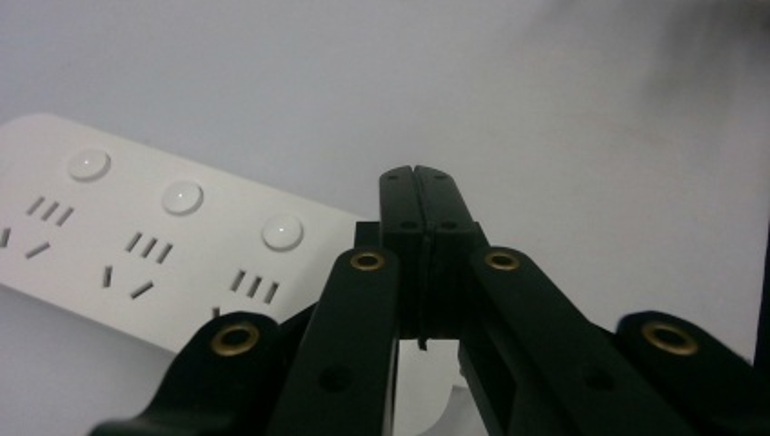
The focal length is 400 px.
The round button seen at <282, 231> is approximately 0.6 in in width.
